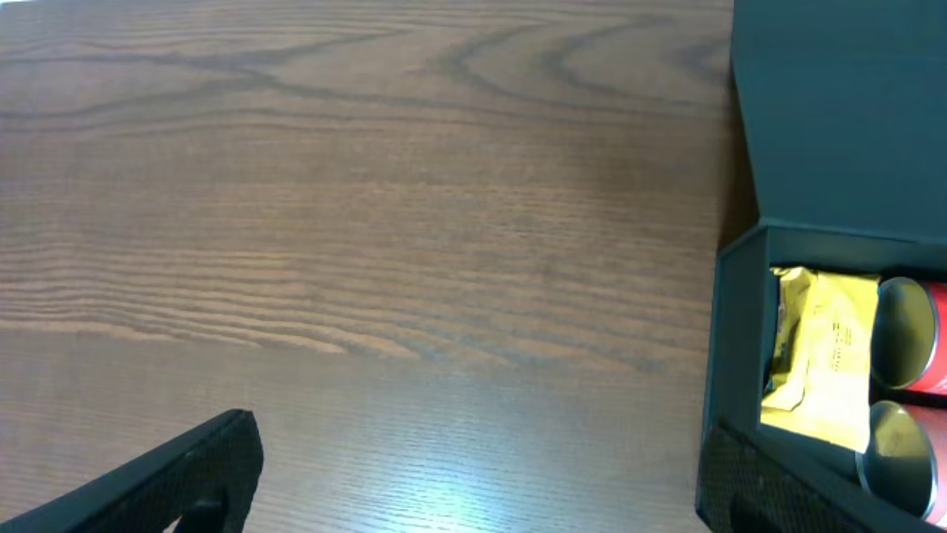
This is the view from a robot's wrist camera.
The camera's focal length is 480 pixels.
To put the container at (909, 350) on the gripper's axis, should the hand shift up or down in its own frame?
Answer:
down
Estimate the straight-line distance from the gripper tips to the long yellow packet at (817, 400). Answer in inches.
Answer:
11.7
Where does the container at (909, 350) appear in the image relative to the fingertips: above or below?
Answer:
above
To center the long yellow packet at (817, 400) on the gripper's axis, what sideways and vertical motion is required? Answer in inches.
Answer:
right by 8.4, then down by 5.2
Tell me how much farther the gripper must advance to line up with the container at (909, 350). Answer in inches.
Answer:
6.1
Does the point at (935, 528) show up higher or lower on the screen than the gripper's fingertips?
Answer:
lower
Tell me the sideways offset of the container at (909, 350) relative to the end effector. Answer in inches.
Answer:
right by 9.8
